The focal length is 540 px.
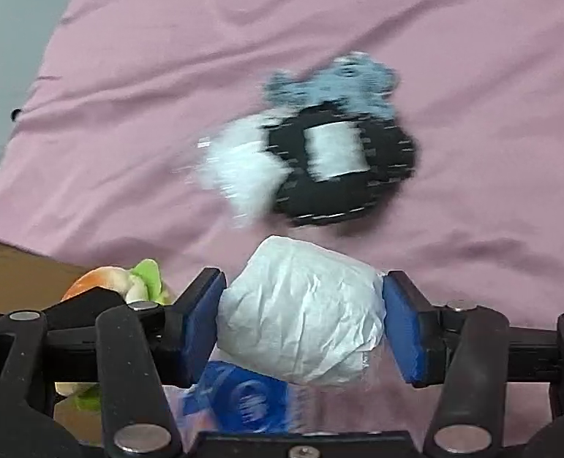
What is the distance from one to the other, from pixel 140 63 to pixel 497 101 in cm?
29.1

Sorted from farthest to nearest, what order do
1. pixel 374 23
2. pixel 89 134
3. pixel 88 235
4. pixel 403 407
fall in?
pixel 89 134 > pixel 88 235 > pixel 374 23 > pixel 403 407

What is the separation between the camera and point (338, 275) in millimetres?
133

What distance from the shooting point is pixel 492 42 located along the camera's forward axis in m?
0.23

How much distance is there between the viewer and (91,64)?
46.6cm

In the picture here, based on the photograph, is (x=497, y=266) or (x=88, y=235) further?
(x=88, y=235)

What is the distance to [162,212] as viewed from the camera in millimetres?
332

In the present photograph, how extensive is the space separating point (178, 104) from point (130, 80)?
7.7 cm

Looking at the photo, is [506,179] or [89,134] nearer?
[506,179]

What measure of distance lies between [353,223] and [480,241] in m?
0.06

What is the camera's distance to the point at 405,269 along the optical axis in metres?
0.22

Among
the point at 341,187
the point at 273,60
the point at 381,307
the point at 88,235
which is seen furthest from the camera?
the point at 88,235

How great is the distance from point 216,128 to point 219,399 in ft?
0.56

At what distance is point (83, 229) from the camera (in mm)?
376

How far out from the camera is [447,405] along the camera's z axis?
68 mm

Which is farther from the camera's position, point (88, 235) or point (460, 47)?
point (88, 235)

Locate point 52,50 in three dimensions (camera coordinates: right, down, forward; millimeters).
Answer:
(-257, -191, 543)

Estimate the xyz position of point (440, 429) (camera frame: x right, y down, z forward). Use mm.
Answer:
(19, 25, 63)

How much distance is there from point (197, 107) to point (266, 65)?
0.184 feet

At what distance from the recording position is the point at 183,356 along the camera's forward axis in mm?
98

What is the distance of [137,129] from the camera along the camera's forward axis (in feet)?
1.25

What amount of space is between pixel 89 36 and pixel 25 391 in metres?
0.50

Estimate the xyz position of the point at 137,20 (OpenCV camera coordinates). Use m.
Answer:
(-0.129, -0.179, 0.440)
